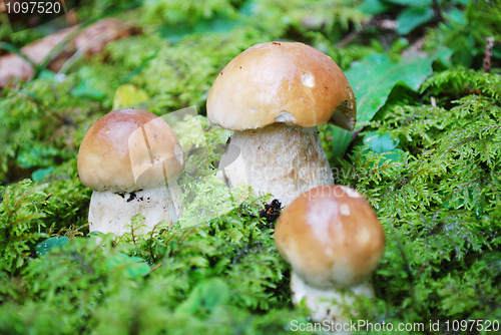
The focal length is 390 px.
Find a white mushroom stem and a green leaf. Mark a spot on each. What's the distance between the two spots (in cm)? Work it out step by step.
White mushroom stem: pixel (277, 160), depth ≈ 19.8 cm
Green leaf: pixel (381, 86), depth ≈ 25.5 cm
Gap across the image ≈ 8.8 cm
Depth gap = 25.5 − 19.8 = 5.7 cm
Distance = √(gap across the image² + depth gap²) = √(8.8² + 5.7²) = 10.5 cm
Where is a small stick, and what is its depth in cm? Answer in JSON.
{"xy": [488, 54], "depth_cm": 27.0}
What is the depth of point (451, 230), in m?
0.171
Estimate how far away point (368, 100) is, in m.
0.249
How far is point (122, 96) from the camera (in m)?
0.311
